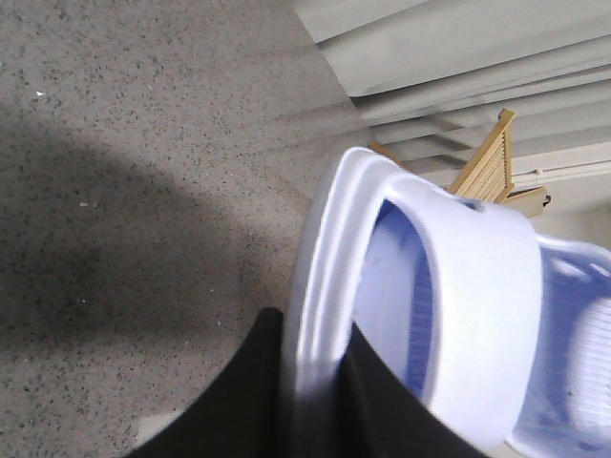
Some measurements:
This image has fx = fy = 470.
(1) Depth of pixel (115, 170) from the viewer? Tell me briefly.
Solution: 286 mm from the camera.
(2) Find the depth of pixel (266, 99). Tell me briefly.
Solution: Looks like 513 mm.
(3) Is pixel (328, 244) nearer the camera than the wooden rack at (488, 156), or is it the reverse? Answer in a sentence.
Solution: The nearer one is pixel (328, 244).
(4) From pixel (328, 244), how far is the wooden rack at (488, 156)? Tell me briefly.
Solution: Close to 874 mm.
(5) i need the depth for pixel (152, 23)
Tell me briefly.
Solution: Around 340 mm.
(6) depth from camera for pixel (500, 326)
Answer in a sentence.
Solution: Its depth is about 161 mm.
